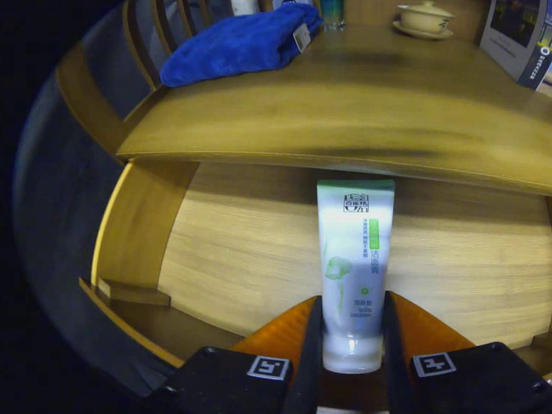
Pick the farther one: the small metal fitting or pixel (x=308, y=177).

I don't see the small metal fitting anywhere in the frame.

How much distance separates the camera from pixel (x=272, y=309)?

around 23 centimetres

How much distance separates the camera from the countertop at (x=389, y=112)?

around 14 centimetres

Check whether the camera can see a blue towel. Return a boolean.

true

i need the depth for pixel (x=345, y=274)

around 11 centimetres

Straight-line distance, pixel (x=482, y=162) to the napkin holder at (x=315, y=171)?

No napkin holder in view, so I can't say.

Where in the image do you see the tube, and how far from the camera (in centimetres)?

(x=355, y=261), 11 centimetres

